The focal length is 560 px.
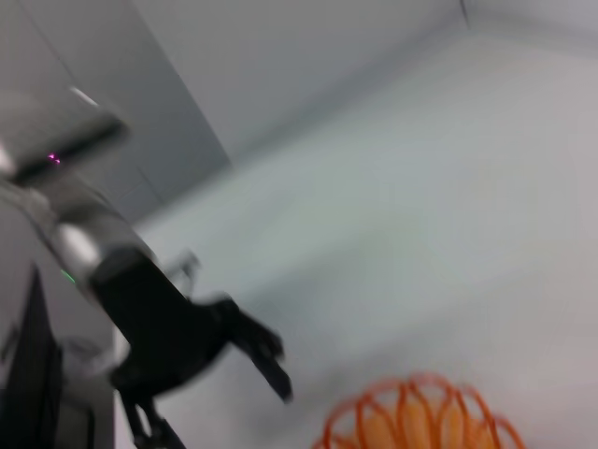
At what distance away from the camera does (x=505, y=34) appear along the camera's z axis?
795 millimetres

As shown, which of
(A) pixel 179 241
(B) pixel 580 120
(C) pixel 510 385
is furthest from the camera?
(A) pixel 179 241

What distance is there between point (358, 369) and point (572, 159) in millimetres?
274

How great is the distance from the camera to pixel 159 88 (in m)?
1.11

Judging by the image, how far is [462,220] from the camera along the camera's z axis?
20.26 inches

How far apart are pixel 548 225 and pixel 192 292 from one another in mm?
366

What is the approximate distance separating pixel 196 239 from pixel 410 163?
0.29 m

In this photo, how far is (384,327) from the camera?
0.45 meters

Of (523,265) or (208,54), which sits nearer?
(523,265)

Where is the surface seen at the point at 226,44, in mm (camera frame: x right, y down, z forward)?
(-106, -245, 769)

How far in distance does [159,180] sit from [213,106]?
1.462 ft

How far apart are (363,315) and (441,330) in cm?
7.3

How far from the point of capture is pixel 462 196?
1.779 feet

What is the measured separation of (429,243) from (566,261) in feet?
0.39

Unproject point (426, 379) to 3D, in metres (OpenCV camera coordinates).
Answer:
(0.083, 0.106, 0.392)

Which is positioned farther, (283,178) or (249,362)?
(283,178)

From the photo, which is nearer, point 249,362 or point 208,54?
point 249,362

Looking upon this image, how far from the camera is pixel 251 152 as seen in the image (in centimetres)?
85.4

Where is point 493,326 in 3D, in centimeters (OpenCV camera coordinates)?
(13.3, 7.1, 40.2)

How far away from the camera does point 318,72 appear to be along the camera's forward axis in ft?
2.69

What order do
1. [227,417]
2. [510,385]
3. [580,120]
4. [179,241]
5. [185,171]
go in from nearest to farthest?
[510,385]
[227,417]
[580,120]
[179,241]
[185,171]

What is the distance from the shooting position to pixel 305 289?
0.54m

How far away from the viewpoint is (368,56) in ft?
2.71
